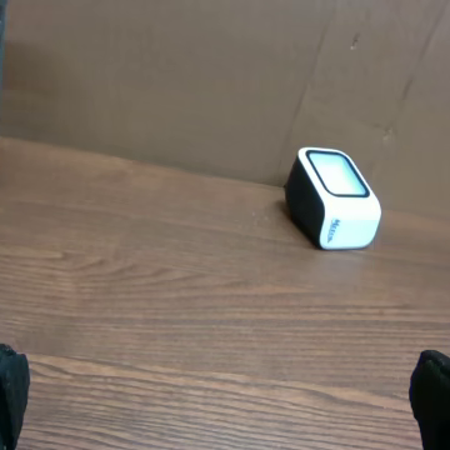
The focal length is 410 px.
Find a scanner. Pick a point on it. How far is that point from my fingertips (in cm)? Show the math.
Where the fingertips would meet: pixel (209, 369), depth ≈ 9.5 cm
Scanner: pixel (333, 198), depth ≈ 48.5 cm
Forward = object depth − fingertip depth = 48.5 − 9.5 = 39.0 cm
Right of the fingertips ≈ 14.4 cm
Down from the fingertips ≈ -6.7 cm
Total distance = √(forward² + right² + down²) = √(39.0² + 14.4² + (-6.7)²) = 42.1 cm
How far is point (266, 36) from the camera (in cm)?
53.9
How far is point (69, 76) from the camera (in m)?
0.560
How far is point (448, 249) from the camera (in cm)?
58.2
